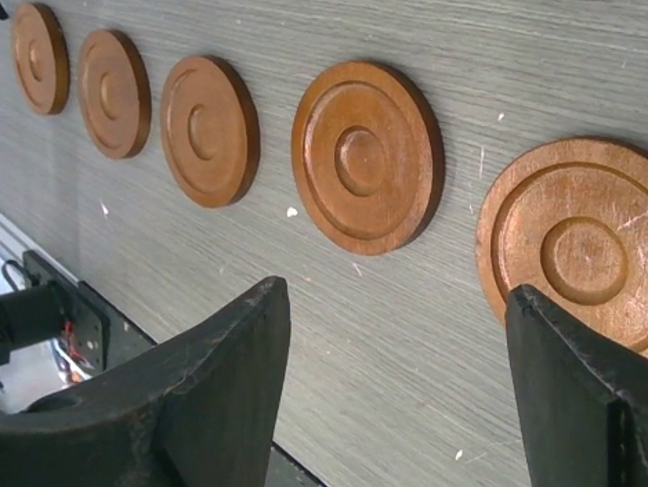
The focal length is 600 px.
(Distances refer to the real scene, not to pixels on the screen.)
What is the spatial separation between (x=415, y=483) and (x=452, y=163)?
0.206 meters

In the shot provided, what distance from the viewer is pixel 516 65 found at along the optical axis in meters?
0.265

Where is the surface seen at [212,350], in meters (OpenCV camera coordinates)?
(-0.018, 0.017, 0.101)

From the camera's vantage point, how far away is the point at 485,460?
0.331 meters

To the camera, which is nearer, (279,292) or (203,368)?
(203,368)

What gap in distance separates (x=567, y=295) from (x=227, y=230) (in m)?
0.276

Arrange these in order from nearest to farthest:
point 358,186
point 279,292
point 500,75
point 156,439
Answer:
point 156,439 < point 279,292 < point 500,75 < point 358,186

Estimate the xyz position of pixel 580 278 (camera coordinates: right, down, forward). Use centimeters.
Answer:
(11.6, 1.6, 25.8)

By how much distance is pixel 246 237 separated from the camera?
17.75 inches

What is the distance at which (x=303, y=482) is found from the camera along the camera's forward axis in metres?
0.465

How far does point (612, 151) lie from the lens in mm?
231

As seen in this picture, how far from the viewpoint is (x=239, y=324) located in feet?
0.378

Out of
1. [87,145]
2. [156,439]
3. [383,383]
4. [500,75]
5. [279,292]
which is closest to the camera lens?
[156,439]

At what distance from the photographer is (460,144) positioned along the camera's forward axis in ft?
0.974

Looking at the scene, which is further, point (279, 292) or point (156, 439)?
point (279, 292)

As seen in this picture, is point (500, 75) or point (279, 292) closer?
point (279, 292)

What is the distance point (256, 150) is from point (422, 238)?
0.477 ft

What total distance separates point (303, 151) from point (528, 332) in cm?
26.8

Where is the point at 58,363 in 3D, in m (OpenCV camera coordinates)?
(-0.319, 0.145, 0.784)

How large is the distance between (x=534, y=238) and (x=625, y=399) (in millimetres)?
208

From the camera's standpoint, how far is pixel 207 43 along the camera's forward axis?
1.430ft

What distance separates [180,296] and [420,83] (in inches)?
12.58

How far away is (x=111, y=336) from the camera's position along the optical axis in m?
0.656
